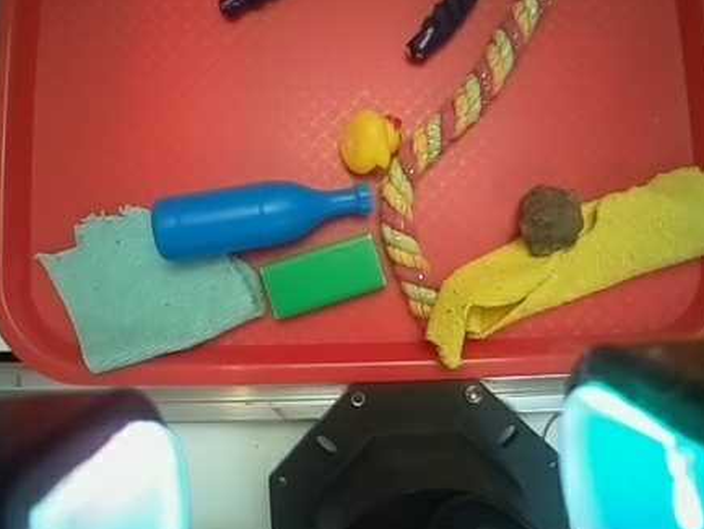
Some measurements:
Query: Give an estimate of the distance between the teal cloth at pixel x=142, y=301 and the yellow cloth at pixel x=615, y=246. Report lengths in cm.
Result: About 25.4cm.
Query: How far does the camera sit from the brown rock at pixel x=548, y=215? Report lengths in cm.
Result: About 27.7cm.
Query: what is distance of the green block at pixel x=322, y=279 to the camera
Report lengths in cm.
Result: About 28.1cm.
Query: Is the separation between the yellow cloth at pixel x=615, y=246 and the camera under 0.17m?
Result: No.
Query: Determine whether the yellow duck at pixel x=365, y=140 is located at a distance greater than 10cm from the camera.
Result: Yes.
